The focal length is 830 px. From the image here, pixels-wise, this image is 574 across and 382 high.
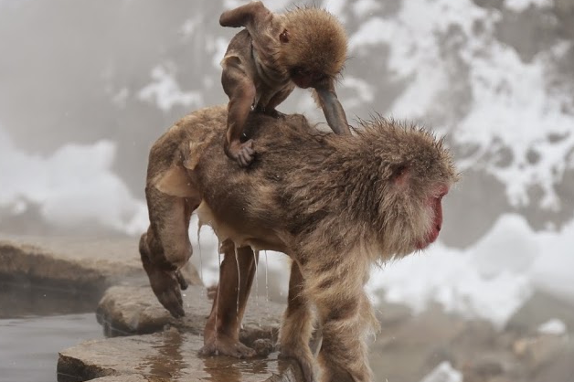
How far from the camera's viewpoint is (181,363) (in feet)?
8.73

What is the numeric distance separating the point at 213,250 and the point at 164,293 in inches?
212

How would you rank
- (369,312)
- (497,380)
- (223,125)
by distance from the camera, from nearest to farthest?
1. (369,312)
2. (223,125)
3. (497,380)

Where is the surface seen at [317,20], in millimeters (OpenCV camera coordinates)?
(84, -466, 2257)

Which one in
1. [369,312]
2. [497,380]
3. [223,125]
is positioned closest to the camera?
[369,312]

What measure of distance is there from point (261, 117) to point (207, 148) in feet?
0.68

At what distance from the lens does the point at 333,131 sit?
2395 mm

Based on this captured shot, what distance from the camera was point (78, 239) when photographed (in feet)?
18.0

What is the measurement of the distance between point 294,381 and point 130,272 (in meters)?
2.10

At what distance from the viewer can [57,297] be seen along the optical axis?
4.54 meters

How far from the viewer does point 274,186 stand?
235cm

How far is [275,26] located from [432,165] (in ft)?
1.91

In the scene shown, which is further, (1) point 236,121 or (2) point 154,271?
(2) point 154,271

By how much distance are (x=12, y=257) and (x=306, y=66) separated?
9.94 feet

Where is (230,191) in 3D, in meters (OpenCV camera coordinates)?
(-0.16, 0.00, 2.45)

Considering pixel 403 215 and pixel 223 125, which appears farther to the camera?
pixel 223 125

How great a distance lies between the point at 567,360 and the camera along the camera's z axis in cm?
987

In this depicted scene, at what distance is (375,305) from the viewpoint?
2.32 meters

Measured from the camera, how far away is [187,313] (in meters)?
3.48

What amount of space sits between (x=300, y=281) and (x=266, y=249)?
155 millimetres

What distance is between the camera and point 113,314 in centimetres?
367

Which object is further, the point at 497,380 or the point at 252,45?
the point at 497,380

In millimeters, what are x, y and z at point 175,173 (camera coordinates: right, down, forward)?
(-365, -59, 2720)
